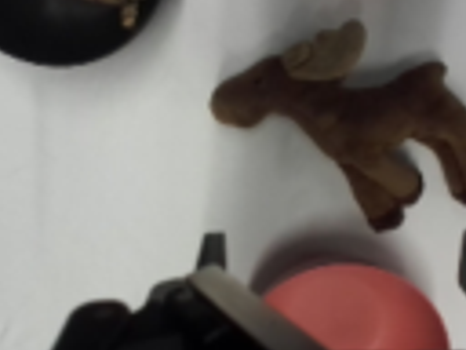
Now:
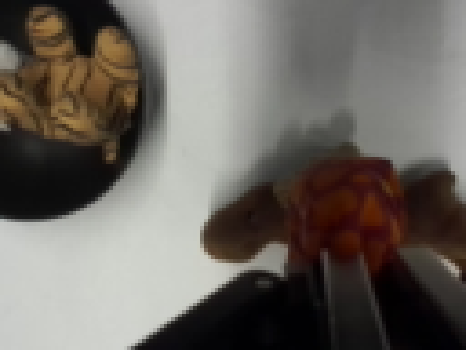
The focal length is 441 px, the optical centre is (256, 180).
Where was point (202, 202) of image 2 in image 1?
[209, 74]
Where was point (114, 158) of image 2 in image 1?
[131, 23]
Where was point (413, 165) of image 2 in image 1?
[408, 56]
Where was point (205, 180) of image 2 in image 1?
[215, 55]
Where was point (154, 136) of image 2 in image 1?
[170, 8]
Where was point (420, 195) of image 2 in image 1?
[413, 78]
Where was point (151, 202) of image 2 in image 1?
[162, 73]
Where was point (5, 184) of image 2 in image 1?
[26, 34]
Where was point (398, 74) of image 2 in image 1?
out of view
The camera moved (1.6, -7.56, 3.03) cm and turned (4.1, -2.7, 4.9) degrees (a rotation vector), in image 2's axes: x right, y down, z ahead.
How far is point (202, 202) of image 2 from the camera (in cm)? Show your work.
Match in image 1: (209, 74)
Lens distortion: small
Corrected for the turn = (209, 74) rotated by (-4.1, 2.7, -4.9) degrees = (223, 111)
Shift in y = 111 - 202 = -91 px
Pixels from centre = 111 - 180 = -69 px
Depth = (focal length * move down - pixels from centre * move ahead) / shift = (441 * (-7.56) - (-69) * 3.03) / (-91) = (-3333.96 - (-209.07)) / (-91) = -3124.89 / (-91) = 34.3 cm
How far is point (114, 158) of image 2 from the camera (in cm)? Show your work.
Match in image 1: (131, 23)
Lens distortion: small
Corrected for the turn = (131, 23) rotated by (-4.1, 2.7, -4.9) degrees = (144, 69)
Shift in y = 69 - 158 = -89 px
Pixels from centre = 69 - 180 = -111 px
Depth = (focal length * move down - pixels from centre * move ahead) / shift = (441 * (-7.56) - (-111) * 3.03) / (-89) = (-3333.96 - (-336.33)) / (-89) = -2997.63 / (-89) = 33.7 cm
